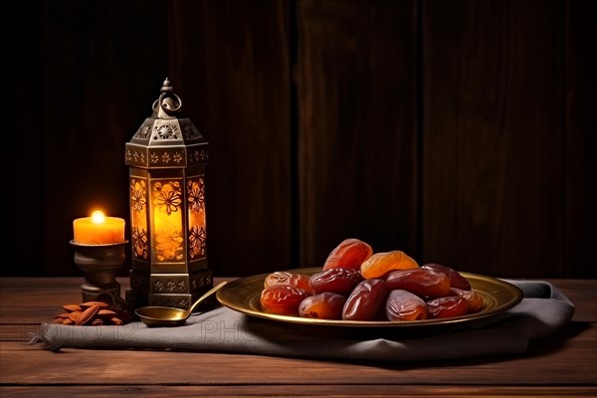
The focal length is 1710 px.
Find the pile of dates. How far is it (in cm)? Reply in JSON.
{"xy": [369, 289], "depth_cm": 123.6}
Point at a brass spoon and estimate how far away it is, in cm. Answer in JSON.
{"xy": [171, 312], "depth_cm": 131.1}
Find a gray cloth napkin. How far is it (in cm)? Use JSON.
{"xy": [333, 340], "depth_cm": 123.6}
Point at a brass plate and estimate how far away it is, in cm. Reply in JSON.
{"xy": [479, 283], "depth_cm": 135.5}
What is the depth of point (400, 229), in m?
1.595
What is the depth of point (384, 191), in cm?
158.9
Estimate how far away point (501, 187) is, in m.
1.586
